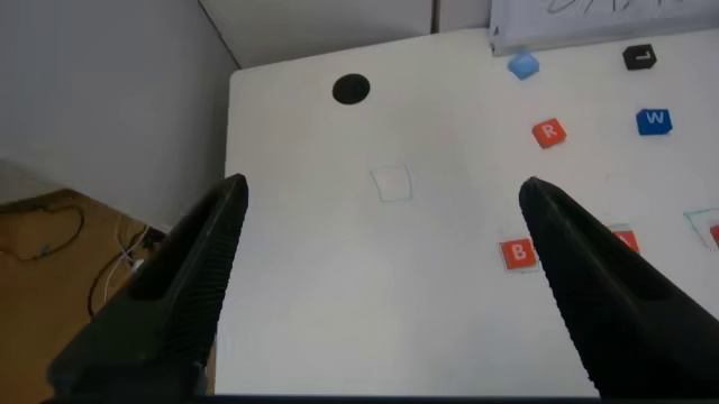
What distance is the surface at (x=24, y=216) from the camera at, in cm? The surface at (x=24, y=216) has a depth from the camera of 147.4 centimeters.
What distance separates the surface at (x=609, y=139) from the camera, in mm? The z-distance from the camera to the surface at (x=609, y=139) is 469 millimeters.
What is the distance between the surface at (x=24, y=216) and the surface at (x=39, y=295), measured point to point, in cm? The surface at (x=39, y=295) lies at a distance from the surface at (x=24, y=216) of about 38.0 centimeters.
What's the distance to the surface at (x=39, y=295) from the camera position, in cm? Measured from the camera, the surface at (x=39, y=295) is 132.1 centimeters away.
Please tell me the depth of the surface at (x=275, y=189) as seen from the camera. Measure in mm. Along the camera's viewing axis, the surface at (x=275, y=189) is 517 millimeters out.
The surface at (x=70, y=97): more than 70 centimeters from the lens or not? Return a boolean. False
